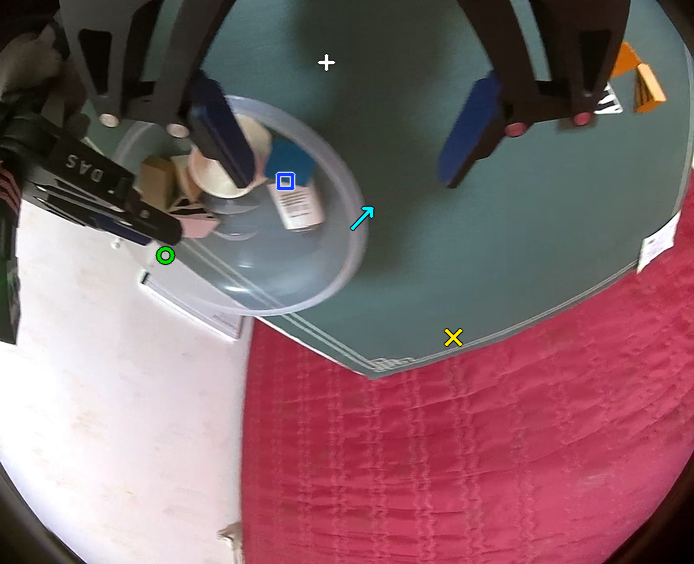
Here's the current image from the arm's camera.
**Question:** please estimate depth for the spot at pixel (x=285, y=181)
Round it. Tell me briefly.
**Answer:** The spot at pixel (x=285, y=181) sits about 15 cm away.

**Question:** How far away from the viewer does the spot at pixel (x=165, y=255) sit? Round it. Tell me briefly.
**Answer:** It's about 24 cm away.

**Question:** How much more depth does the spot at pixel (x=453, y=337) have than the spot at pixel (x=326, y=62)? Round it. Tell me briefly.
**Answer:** by 28 cm

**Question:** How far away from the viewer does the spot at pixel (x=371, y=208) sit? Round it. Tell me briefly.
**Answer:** 22 cm.

